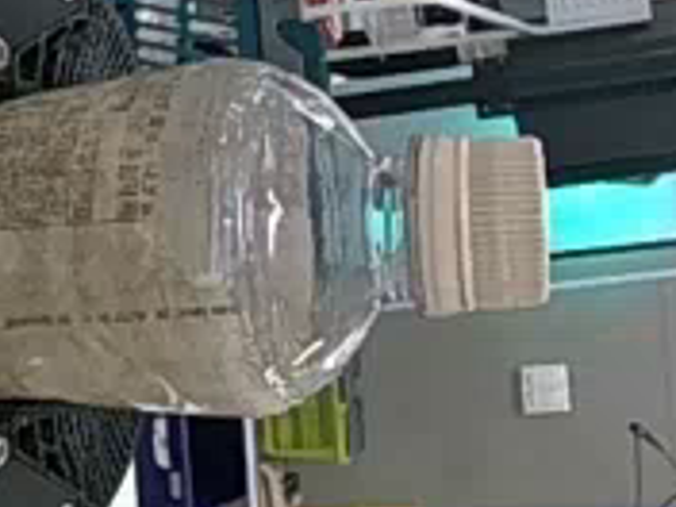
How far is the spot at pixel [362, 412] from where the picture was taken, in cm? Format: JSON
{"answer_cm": 228.5}
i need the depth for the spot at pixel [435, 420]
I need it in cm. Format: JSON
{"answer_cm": 223.5}
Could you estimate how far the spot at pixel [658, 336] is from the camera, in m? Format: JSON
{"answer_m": 2.101}
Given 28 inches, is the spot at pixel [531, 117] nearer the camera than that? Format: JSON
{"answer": false}
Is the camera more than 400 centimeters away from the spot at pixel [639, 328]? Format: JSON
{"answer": false}
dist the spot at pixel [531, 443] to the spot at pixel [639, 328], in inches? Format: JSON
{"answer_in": 16.4}
